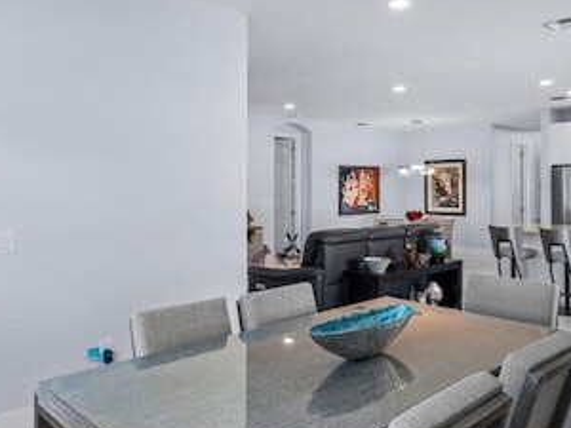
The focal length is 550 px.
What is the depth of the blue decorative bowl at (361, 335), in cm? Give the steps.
Edges: (312, 340), (414, 310)
Actual span ≈ 37.0 cm
Apparent span = √((414 - 312)² + (340 - 310)²) = 106 px
Depth = focal length × actual span / apparent span = 550 × 37.0 / 106 = 192.0 cm
